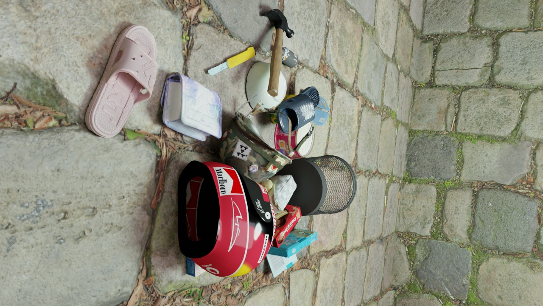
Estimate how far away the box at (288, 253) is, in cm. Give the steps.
Edge pixels: (270, 268), (316, 232)
True span ≈ 21.0 cm
Span in pixels = √((316 - 270)² + (268 - 232)²) = 58 px
Focal length ≈ 390 px
Distance = focal length × true span / span in pixels = 390 × 21.0 / 58 = 141.2 cm
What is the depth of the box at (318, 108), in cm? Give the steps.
Edge pixels: (308, 87), (323, 124)
True span ≈ 15.5 cm
Span in pixels = √((323 - 308)² + (124 - 87)²) = 40 px
Distance = focal length × true span / span in pixels = 390 × 15.5 / 40 = 151.1 cm
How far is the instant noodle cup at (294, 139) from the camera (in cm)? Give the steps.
Edge pixels: (274, 139), (314, 139)
True span ≈ 13.8 cm
Span in pixels = 314 - 274 = 40 px
Distance = focal length × true span / span in pixels = 390 × 13.8 / 40 = 134.6 cm
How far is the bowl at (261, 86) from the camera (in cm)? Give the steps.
Edge pixels: (265, 62), (265, 108)
True span ≈ 13.8 cm
Span in pixels = 108 - 62 = 46 px
Distance = focal length × true span / span in pixels = 390 × 13.8 / 46 = 117.0 cm
